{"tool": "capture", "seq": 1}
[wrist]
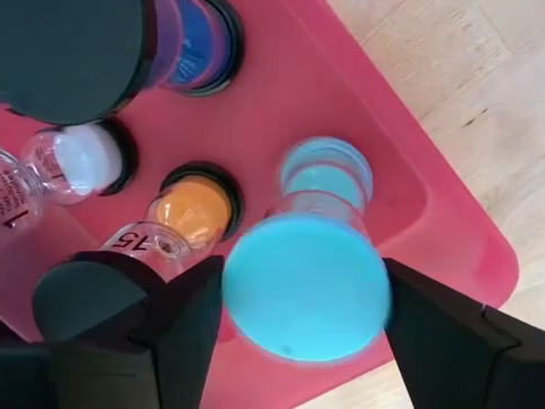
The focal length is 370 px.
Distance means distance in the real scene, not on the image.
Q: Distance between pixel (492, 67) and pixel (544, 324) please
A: 5.6 inches.
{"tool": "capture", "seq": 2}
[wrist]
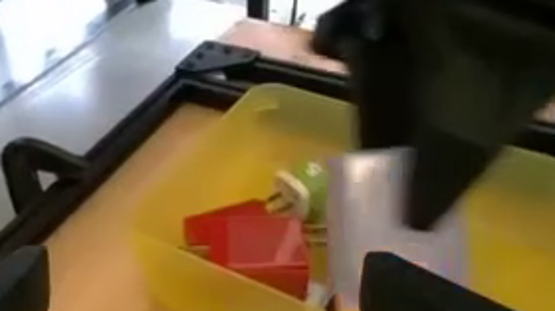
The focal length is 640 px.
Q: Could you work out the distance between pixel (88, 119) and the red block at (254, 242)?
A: 69.9 inches.
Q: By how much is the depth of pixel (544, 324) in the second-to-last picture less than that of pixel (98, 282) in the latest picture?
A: 8.3 inches.
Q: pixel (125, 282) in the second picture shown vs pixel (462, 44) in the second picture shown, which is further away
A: Pixel (125, 282) in the second picture shown.
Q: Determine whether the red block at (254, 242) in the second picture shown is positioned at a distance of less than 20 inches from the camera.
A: Yep.
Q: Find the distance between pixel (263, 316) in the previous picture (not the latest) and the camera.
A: 3.7 inches.
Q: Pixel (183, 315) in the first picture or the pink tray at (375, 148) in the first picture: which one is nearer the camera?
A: Pixel (183, 315) in the first picture.
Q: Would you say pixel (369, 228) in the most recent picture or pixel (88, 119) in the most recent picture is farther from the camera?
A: Pixel (88, 119) in the most recent picture.
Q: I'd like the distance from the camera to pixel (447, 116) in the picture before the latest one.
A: 6.7 inches.
